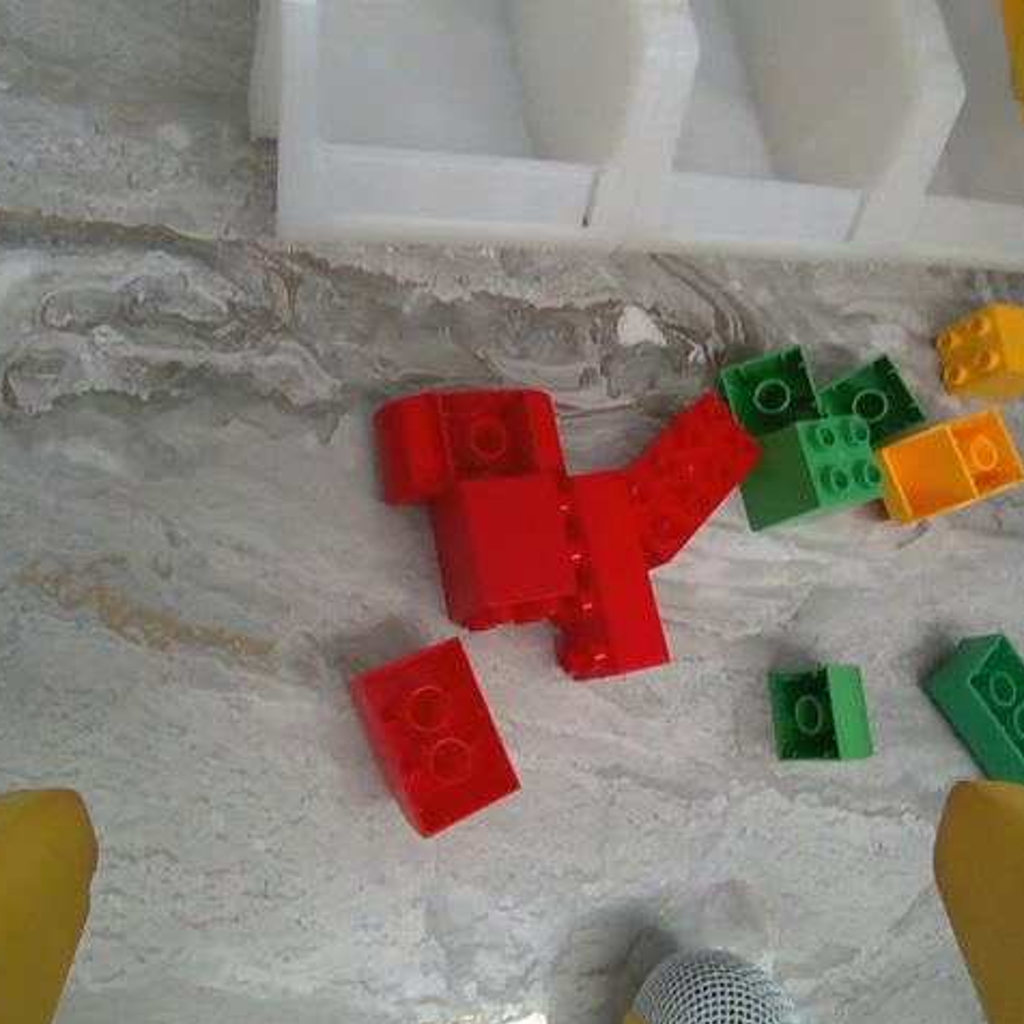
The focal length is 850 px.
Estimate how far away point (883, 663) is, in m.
0.33
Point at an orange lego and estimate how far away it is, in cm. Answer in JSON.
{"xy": [1001, 353], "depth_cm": 36.2}
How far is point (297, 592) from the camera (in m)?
0.26
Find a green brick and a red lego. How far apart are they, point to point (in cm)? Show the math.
Green brick: pixel (988, 693), depth ≈ 32.0 cm
Red lego: pixel (424, 710), depth ≈ 24.2 cm
Offset across the image ≈ 20.9 cm
Depth offset = 32.0 − 24.2 = 7.8 cm
Straight-line distance = √(offset across the image² + depth offset²) = √(20.9² + 7.8²) = 22.3 cm
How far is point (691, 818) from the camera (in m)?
0.29
